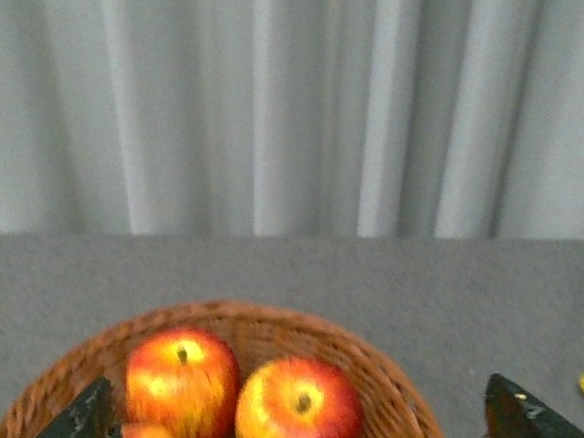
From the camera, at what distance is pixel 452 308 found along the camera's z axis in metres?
0.532

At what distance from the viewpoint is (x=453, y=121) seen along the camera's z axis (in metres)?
0.599

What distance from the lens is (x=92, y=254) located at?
0.595 meters

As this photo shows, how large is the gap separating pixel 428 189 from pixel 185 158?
258 mm

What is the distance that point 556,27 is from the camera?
0.575 meters

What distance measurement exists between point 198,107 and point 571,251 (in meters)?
0.408

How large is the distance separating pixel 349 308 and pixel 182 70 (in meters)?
0.277

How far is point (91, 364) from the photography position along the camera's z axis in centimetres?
36.0

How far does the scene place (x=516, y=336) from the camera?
0.498 m

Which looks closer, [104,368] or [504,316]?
[104,368]

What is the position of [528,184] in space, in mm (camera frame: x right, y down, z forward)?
(244, -34, 645)

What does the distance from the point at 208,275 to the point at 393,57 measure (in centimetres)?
26.1

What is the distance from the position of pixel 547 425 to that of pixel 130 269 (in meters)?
0.526

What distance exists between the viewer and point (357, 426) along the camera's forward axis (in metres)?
0.311

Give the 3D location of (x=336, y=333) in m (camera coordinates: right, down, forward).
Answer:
(0.028, 0.073, 0.379)

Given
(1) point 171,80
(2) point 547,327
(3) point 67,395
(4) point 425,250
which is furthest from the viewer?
(4) point 425,250

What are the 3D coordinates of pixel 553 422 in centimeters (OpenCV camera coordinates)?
(3.7, 2.9, 8.6)

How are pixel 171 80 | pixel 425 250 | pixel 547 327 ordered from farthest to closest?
1. pixel 425 250
2. pixel 171 80
3. pixel 547 327

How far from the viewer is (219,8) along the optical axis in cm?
56.2

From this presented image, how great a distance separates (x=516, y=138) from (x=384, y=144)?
0.476ft

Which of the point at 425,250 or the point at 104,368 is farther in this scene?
the point at 425,250

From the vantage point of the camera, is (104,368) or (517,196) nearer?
(104,368)

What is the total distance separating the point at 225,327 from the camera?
15.62 inches
